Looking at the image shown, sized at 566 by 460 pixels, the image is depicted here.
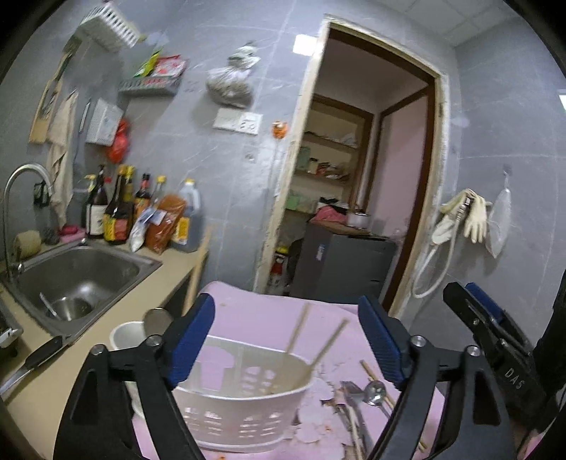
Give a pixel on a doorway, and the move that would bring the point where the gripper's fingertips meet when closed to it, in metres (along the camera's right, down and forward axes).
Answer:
(354, 198), offset (0.689, -0.428, 1.909)

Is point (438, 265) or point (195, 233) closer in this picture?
point (195, 233)

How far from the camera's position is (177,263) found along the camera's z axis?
0.607 metres

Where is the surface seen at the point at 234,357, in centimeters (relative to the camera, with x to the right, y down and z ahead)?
(-5.2, 12.3, 19.8)

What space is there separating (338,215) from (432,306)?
1181mm

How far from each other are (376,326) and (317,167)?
214.4 cm

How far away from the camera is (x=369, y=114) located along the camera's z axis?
1.888 meters

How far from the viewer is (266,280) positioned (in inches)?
34.58

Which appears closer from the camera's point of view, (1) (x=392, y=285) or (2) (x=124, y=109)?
(2) (x=124, y=109)

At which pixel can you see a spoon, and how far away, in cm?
[158,322], 16.9 cm

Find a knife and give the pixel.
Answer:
(32, 361)

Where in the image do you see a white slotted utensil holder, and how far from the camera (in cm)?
[248, 400], 13.0 cm

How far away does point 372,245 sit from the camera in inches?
50.14

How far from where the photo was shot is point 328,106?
6.212 ft

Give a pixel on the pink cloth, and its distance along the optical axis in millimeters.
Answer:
(269, 315), 463 millimeters

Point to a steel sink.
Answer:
[71,276]

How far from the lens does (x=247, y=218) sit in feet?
2.645

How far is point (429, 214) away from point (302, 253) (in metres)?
0.993

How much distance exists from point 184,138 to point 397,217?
1397 mm

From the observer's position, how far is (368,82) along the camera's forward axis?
1617 millimetres

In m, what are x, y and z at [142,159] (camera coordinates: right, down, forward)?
(-0.582, -0.323, 0.707)

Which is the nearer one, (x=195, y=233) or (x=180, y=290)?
(x=180, y=290)

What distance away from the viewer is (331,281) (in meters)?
1.279
